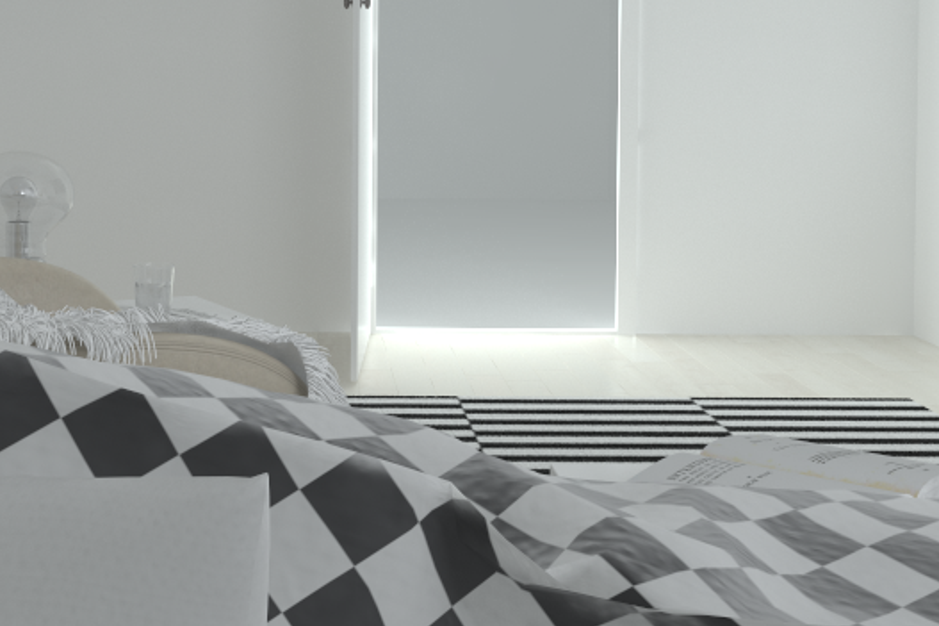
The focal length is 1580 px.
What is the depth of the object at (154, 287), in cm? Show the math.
Edge pixels: (154, 265), (154, 317)
True size ≈ 8.3 cm
Size in pixels = 317 − 265 = 52 px
Distance = focal length × true size / size in pixels = 1580 × 8.3 / 52 = 252.2 cm
